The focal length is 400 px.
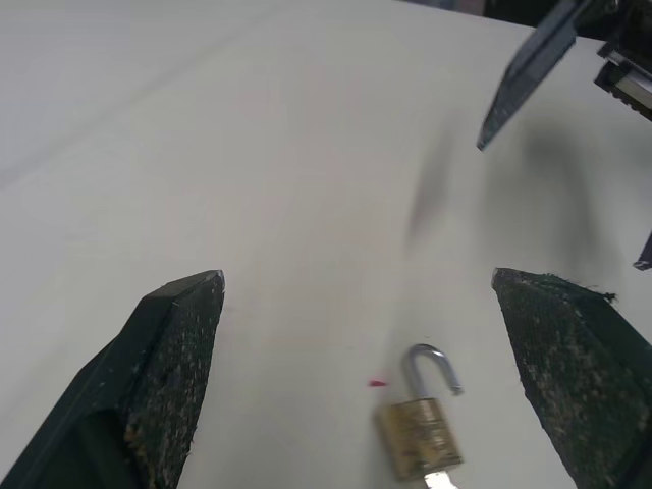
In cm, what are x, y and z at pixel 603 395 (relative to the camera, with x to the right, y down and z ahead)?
(4.4, 2.4, 6.4)

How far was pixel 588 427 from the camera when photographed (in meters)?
0.067

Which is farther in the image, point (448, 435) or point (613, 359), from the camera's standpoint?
point (448, 435)

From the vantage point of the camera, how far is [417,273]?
0.633 ft

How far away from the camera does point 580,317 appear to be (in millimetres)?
69

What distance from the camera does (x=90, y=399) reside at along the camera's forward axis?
2.25 inches

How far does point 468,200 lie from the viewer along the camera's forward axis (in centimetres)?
23.5

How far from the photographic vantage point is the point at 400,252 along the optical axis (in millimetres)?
202

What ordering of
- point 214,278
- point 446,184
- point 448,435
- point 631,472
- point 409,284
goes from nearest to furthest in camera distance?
point 631,472
point 214,278
point 448,435
point 409,284
point 446,184

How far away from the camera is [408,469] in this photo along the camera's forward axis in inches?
5.33

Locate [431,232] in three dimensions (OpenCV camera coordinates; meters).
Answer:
(0.055, -0.007, 0.213)

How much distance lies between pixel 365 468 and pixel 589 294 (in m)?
0.096

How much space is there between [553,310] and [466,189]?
0.576ft

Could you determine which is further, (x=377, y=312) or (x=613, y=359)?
(x=377, y=312)

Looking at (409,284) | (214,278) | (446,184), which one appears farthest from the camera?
(446,184)

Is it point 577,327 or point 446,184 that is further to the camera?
point 446,184

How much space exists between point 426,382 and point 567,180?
7.19 inches

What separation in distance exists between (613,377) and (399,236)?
0.150 metres

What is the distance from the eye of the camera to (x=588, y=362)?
0.067m

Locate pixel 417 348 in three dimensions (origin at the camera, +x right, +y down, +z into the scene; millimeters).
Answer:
(37, 43, 166)

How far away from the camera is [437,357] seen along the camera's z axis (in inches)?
6.45

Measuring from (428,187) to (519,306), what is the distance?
15.8cm
